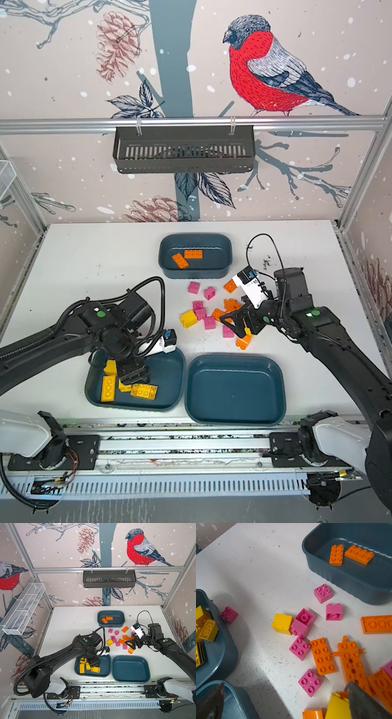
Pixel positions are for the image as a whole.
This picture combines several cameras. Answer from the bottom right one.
To aim at the orange brick located at [314, 718], must I shift up or down in what my camera sees?

down

Ignoring left-right and up-down, how far ahead of the fingers along the gripper's pointing direction is the orange brick located at [314, 718]?

4.4 cm

How far should I advance the hand so its fingertips are level with the yellow brick located at [337, 713]?

4.3 cm

To point the jaws dead-on at the yellow brick located at [337, 713], how much should they move horizontally and vertically in the gripper frame?

7.6 cm right, then 11.3 cm down

how far is the orange brick located at [314, 718] off the gripper centerline, left or right?

4.4 cm right

